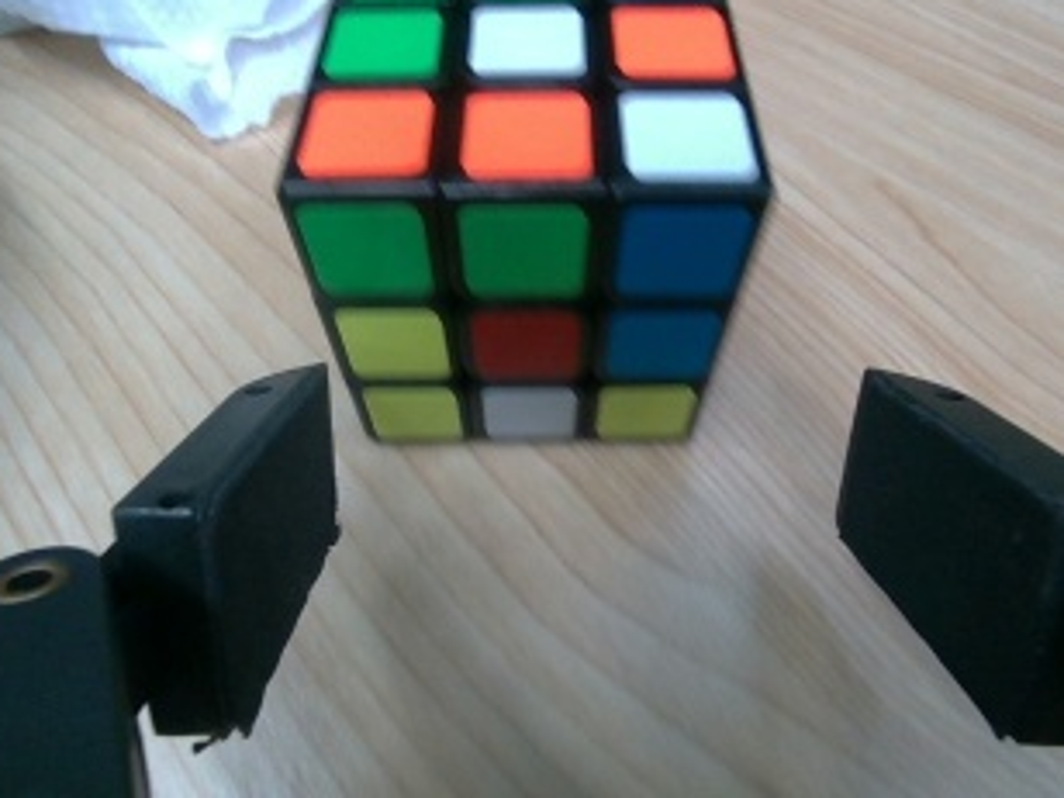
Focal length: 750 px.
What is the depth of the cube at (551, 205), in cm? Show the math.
True size ≈ 5.6 cm
Opposite edges: (281, 205), (765, 205)
Size in the image = 765 - 281 = 484 px
Depth = focal length * true size / size in the image = 750 * 5.6 / 484 = 8.7 cm
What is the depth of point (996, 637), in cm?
7.0
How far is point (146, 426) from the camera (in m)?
0.131
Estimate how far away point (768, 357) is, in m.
0.137
